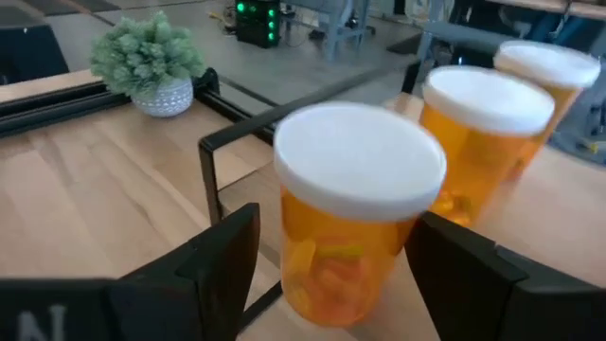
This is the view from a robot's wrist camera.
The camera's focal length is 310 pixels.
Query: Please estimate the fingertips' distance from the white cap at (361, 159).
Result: About 3.5 cm from the white cap at (361, 159).
